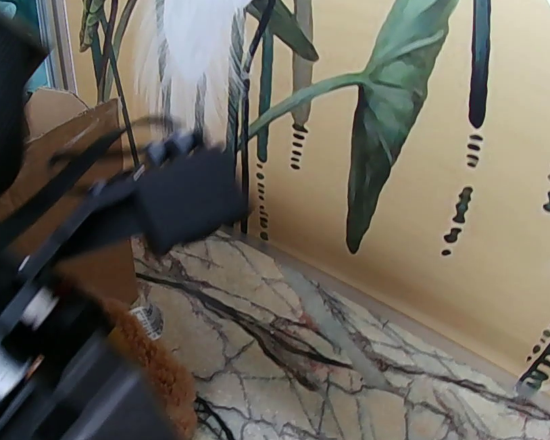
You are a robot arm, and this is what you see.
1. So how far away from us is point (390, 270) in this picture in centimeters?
49.2 centimetres
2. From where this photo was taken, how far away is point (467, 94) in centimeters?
35.8 centimetres
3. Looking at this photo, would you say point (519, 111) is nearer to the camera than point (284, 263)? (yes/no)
Yes
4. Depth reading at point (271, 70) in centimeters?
46.5 centimetres
